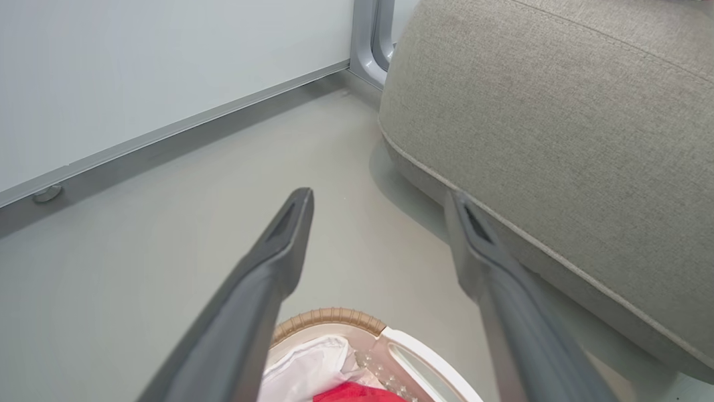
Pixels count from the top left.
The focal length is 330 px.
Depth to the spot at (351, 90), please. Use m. 0.731 m
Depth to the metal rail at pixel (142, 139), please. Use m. 0.467 m
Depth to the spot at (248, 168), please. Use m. 0.548 m
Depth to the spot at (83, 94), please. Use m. 0.378 m
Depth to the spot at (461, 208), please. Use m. 0.094 m
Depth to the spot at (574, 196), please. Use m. 0.309 m
